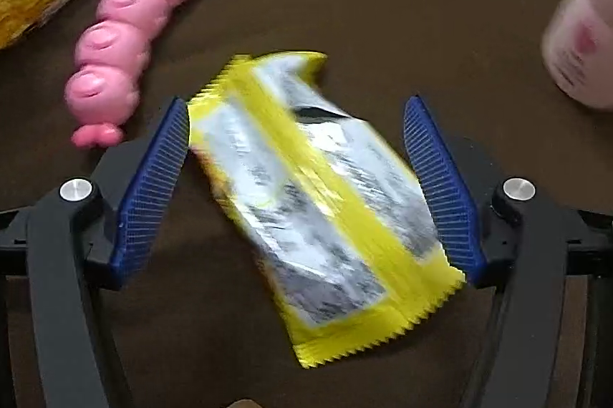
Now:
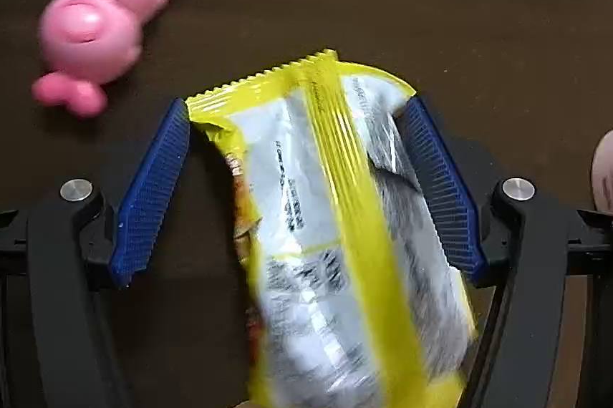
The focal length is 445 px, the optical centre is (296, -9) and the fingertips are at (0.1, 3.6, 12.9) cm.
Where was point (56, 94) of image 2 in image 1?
[89, 138]
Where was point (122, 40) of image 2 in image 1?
[122, 89]
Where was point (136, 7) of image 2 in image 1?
[125, 66]
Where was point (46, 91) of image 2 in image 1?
[82, 138]
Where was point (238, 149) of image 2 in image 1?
[197, 139]
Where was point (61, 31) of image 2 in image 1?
[76, 92]
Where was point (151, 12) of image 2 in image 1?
[139, 68]
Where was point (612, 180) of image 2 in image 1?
[560, 59]
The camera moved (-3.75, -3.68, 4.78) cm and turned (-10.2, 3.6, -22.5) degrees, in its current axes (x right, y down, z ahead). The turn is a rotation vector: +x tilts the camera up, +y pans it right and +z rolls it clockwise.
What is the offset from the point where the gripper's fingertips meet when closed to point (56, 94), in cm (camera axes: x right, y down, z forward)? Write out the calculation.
Same point in image 1: (89, 138)
Lens distortion: significant, but it mostly cancels in the depth
Corrected for the turn = (89, 138) rotated by (10.2, -3.6, 22.5) degrees = (34, -35)
Parallax in y = -35 - 94 = -129 px
Pixels from centre = -35 - (-9) = -26 px
Depth = (focal length * move down - pixels from centre * move ahead) / parallax = (445 * (-3.68) - (-26) * 4.78) / (-129) = (-1637.6 - (-124.28)) / (-129) = -1513.32 / (-129) = 11.7 cm
Right of the camera ≈ -7.2 cm
Down from the camera ≈ 3.1 cm
Offset = (right, down, depth) - fingertips = (-7.2, 3.1, 11.7) - (0.1, 3.6, 12.9) = (-7.3, -0.5, -1.2) cm
Would the fingertips close on that exact spot? no
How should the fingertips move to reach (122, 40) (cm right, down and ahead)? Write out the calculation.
Same point in image 1: (122, 89)
Lens distortion: significant, but it mostly cancels in the depth
Corrected for the turn = (122, 89) rotated by (10.2, -3.6, 22.5) degrees = (82, -68)
Parallax in y = -68 - 40 = -108 px
Pixels from centre = -68 - (-9) = -59 px
Depth = (focal length * move down - pixels from centre * move ahead) / parallax = (445 * (-3.68) - (-59) * 4.78) / (-108) = (-1637.6 - (-282.02)) / (-108) = -1355.58 / (-108) = 12.6 cm
Right of the camera ≈ -5.2 cm
Down from the camera ≈ 1.5 cm
Offset = (right, down, depth) - fingertips = (-5.2, 1.5, 12.6) - (0.1, 3.6, 12.9) = (-5.3, -2.1, -0.3) cm
Would the fingertips close on that exact spot? no
